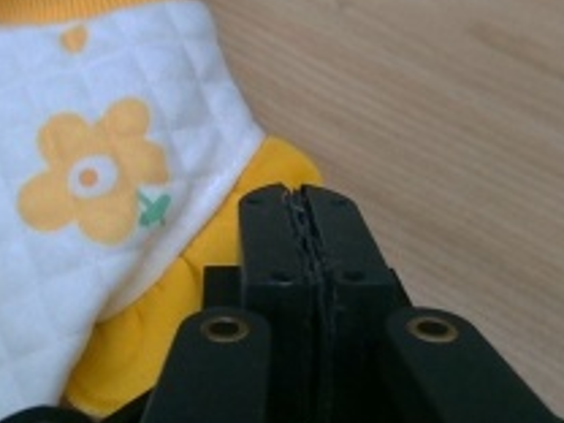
Q1. How far away does the spot at (494,77) sit from the point where this was shot? Measure in inches.
A1. 6.0

Q2. Depth reading at the spot at (329,402)? Measure in inches.
A2. 3.2

Q3. Between the spot at (166,104) and the spot at (248,305), which is further from where the shot was taken?
A3. spot at (166,104)

Q4. Depth to the spot at (185,364), please. Measure in inches.
A4. 2.6

Q5. Need depth of the spot at (462,223) from the camera. Measure in inches.
A5. 5.2

Q6. the camera and the spot at (74,277) more than 9.5 inches apart?
A6. Nope

Q7. Quick check: how far is the spot at (185,364) from the spot at (329,402)? Measure in inches.
A7. 1.0

